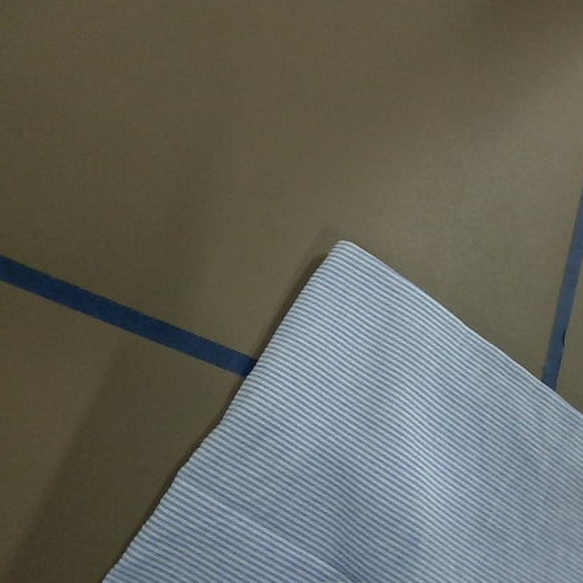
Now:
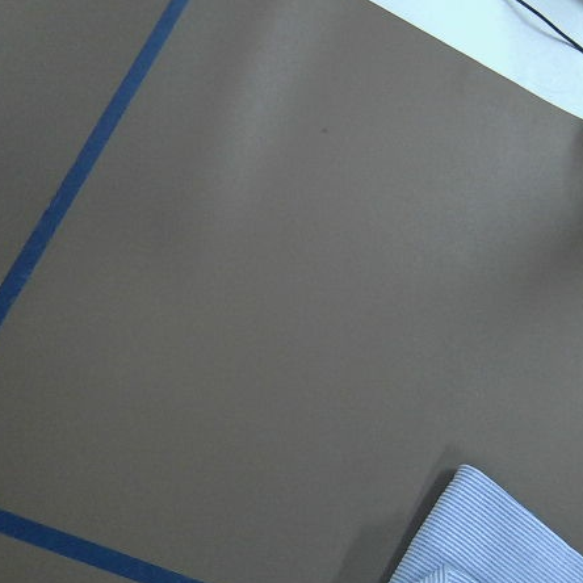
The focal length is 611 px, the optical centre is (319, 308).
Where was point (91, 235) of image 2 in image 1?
out of view
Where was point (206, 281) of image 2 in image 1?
out of view
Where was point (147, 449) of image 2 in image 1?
[7, 134]
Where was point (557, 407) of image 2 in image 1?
[503, 142]
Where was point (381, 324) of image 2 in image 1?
[295, 32]
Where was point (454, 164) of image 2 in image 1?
out of view
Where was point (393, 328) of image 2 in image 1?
[309, 38]
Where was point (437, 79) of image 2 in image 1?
out of view
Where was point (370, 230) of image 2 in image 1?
out of view
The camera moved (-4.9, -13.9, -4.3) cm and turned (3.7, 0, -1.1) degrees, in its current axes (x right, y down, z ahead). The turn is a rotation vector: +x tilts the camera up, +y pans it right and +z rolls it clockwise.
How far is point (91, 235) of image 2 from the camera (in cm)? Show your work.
Same point in image 1: out of view, so can't triangulate
Depth by eye ~ 34.3 cm
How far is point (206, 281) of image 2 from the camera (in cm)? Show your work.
Same point in image 1: out of view, so can't triangulate
Depth by eye ~ 35.7 cm
